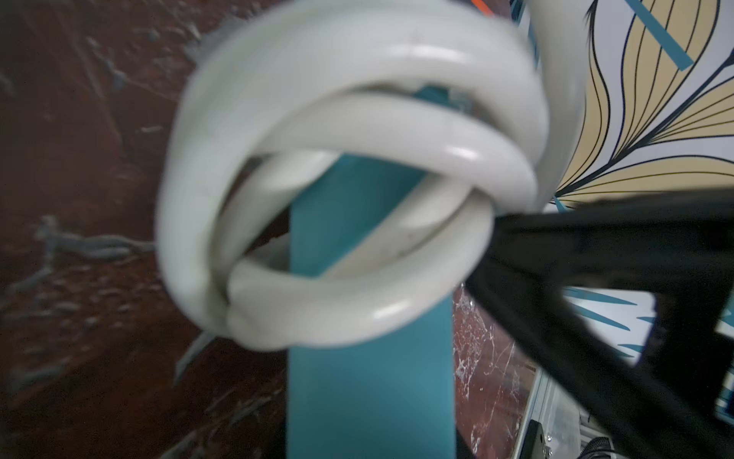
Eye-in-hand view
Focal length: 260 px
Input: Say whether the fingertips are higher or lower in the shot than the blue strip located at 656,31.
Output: lower
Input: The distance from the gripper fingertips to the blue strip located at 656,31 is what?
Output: 43.2 centimetres
